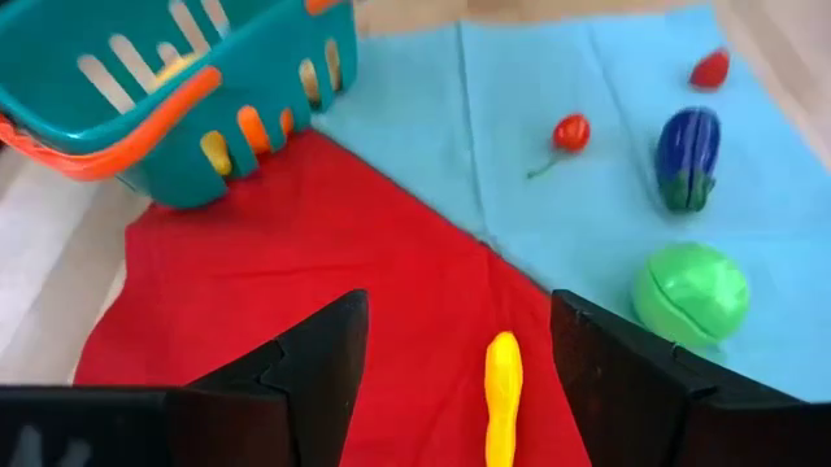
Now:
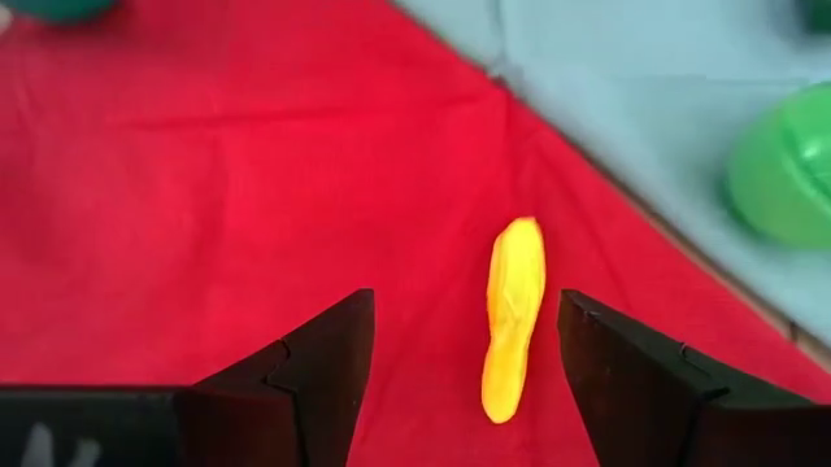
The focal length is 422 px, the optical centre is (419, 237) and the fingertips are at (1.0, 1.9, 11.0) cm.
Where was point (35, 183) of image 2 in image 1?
[160, 316]
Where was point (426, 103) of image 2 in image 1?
[436, 258]
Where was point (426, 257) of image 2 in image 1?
[441, 362]
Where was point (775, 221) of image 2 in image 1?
[659, 327]
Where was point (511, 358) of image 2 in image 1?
[505, 428]
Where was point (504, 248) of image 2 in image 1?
[493, 351]
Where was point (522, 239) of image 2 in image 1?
[505, 344]
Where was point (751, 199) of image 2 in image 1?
[645, 314]
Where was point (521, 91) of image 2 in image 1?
[497, 250]
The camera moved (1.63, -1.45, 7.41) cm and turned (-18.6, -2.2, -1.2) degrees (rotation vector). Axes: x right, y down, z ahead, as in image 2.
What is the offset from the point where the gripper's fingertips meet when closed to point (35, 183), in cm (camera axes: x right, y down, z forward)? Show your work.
Match in image 1: (160, 316)
Lens distortion: small
With the camera's turn undone = (160, 316) rotated by (18.6, 2.2, 1.2) degrees = (183, 172)
Parallax in x = 183 - 35 = 148 px
Pixels from centre = 183 - 419 = -236 px
Depth = (focal length * move right - pixels from centre * move ahead) / parallax = (422 * 1.63 - (-236) * 7.41) / 148 = (687.86 - (-1748.76)) / 148 = 2436.62 / 148 = 16.5 cm
Right of the camera: about -15.2 cm
Down from the camera: about -2.2 cm
Offset = (right, down, depth) - fingertips = (-15.2, -2.2, 16.5) - (1.0, 1.9, 11.0) = (-16.2, -4.1, 5.5) cm
Between the fingers? no
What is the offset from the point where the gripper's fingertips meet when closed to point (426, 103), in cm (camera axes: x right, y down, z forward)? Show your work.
Match in image 1: (436, 258)
Lens distortion: small
With the camera's turn undone = (436, 258) rotated by (18.6, 2.2, 1.2) degrees = (454, 118)
Parallax in x = 454 - 426 = 28 px
Pixels from centre = 454 - 419 = 35 px
Depth = (focal length * move right - pixels from centre * move ahead) / parallax = (422 * 1.63 - 35 * 7.41) / 28 = (687.86 - 259.35) / 28 = 428.51 / 28 = 15.3 cm
Right of the camera = (x - centre x) * depth / focal length = (426 - 419) * 15.3 / 422 = 0.3 cm
Down from the camera = (y - centre y) * depth / focal length = (103 - 237) * 15.3 / 422 = -4.9 cm
Offset = (right, down, depth) - fingertips = (0.3, -4.9, 15.3) - (1.0, 1.9, 11.0) = (-0.7, -6.8, 4.3) cm
Between the fingers? no
